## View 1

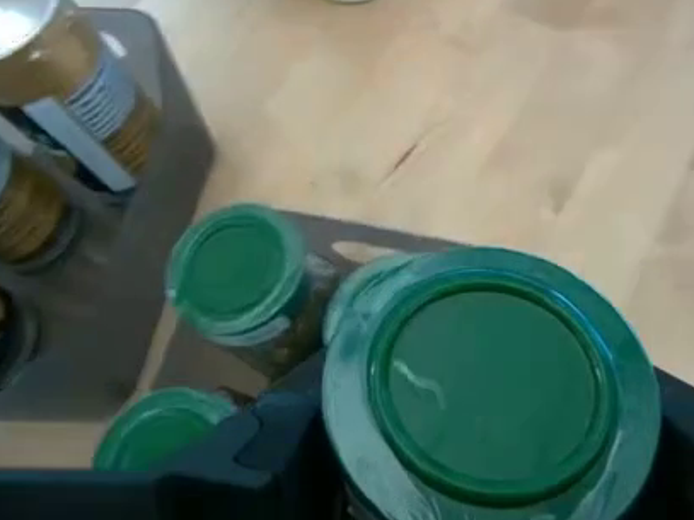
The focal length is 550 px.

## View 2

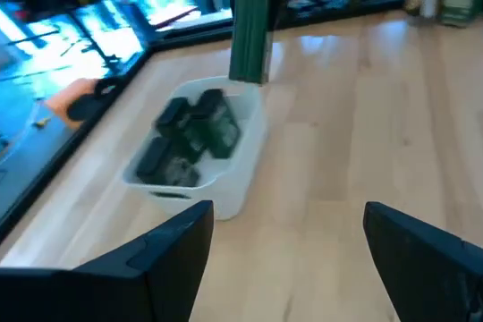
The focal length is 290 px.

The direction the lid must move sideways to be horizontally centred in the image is right.
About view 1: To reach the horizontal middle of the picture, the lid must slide right.
